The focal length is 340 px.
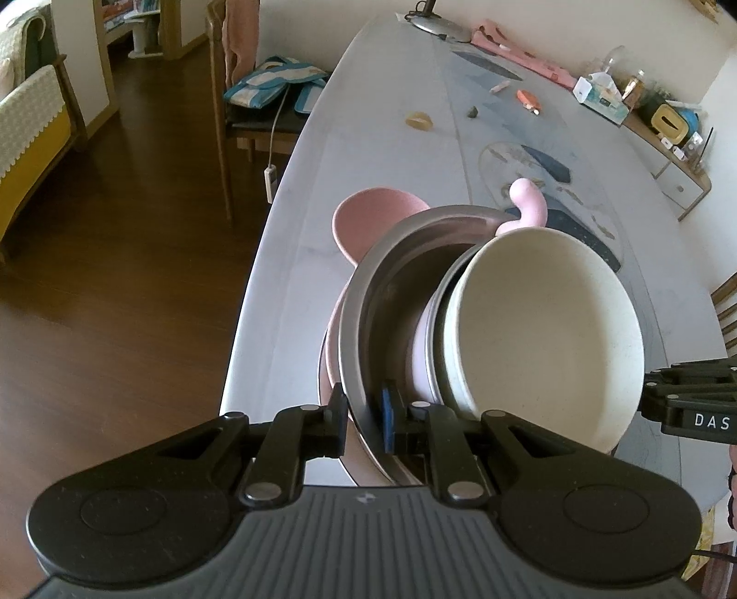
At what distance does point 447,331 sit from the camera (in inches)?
4.83

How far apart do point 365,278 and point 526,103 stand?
2.098 ft

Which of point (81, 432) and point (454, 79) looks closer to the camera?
point (454, 79)

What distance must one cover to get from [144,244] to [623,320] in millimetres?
1338

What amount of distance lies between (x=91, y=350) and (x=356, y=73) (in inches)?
42.37

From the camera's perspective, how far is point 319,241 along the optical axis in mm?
280

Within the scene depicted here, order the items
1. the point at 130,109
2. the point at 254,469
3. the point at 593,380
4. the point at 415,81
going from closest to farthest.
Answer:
1. the point at 254,469
2. the point at 593,380
3. the point at 415,81
4. the point at 130,109

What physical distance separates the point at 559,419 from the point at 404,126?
1.269ft

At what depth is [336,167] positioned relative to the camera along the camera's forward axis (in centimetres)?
33.1

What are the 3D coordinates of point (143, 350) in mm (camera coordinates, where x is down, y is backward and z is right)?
(136, -892, -677)

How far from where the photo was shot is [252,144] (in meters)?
1.301

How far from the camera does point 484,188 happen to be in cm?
36.7

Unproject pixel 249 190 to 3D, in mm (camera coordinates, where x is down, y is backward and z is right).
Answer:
(-457, -1262, -456)

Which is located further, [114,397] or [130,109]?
[130,109]

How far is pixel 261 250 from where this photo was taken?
26.5 centimetres

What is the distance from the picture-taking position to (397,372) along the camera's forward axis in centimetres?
15.0

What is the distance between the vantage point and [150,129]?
137.8cm

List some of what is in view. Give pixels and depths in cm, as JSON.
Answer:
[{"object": "grey counter", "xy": [392, 152], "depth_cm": 36.2}, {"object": "round stainless-steel plate", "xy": [369, 295], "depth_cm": 14.6}, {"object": "cream bowl", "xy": [544, 332], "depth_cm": 15.6}]
